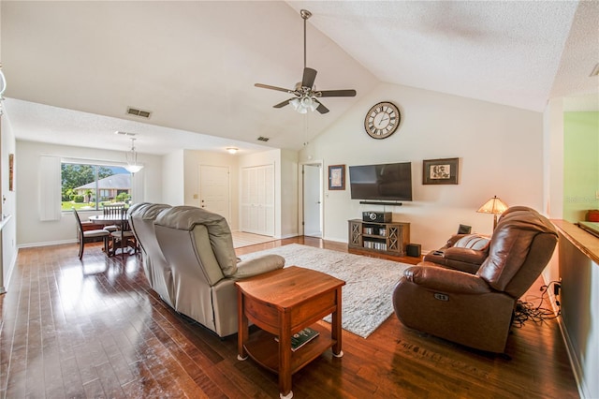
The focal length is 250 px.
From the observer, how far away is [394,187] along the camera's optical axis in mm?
4969

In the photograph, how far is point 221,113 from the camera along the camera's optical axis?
4621 millimetres

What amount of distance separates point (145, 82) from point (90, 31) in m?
0.85

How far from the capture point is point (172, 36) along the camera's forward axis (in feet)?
9.62

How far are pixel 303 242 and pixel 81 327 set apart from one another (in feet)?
14.6

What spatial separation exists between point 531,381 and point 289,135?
5554 millimetres

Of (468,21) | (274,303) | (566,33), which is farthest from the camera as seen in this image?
(468,21)

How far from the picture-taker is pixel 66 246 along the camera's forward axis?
5.76m

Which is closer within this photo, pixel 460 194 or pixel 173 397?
pixel 173 397

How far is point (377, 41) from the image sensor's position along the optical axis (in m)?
3.18

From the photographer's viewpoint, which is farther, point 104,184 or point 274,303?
point 104,184

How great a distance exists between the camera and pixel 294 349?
1726mm

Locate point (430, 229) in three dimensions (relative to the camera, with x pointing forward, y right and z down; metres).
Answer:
(4.79, 2.54, 0.57)

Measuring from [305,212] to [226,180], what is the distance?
2.67 metres

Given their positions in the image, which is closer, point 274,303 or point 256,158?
point 274,303

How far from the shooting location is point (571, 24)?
162 centimetres

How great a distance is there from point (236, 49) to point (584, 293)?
13.6ft

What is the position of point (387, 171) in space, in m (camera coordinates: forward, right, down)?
(5.03, 1.77, -0.56)

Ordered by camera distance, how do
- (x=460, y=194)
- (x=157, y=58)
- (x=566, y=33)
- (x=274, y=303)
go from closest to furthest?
(x=274, y=303), (x=566, y=33), (x=157, y=58), (x=460, y=194)

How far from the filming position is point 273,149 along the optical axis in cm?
688

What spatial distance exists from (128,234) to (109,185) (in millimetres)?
3221

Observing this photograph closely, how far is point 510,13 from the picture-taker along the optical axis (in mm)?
1826

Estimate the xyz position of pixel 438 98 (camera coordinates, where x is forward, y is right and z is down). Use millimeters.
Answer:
(4602, 2574, -1863)
